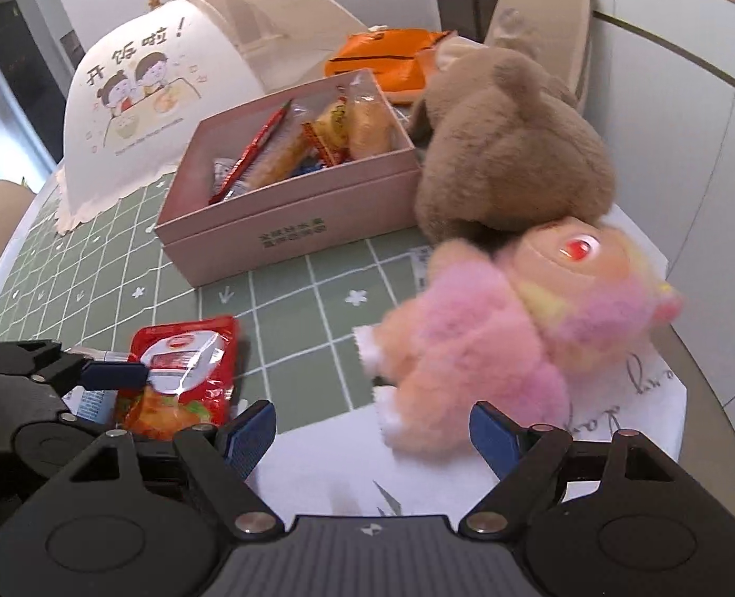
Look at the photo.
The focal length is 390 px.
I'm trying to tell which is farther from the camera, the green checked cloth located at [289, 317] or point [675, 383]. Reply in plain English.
The green checked cloth located at [289, 317] is farther.
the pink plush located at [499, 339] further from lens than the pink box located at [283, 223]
no
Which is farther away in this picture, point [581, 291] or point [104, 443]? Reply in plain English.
The farther one is point [581, 291].
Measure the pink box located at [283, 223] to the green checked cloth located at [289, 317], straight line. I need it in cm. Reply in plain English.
Roughly 6.8 cm.
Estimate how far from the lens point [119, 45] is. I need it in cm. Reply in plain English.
It's about 41.8 cm away.
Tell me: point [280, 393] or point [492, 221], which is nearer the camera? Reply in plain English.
point [492, 221]
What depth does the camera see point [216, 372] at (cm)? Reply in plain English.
23.0 cm, roughly.
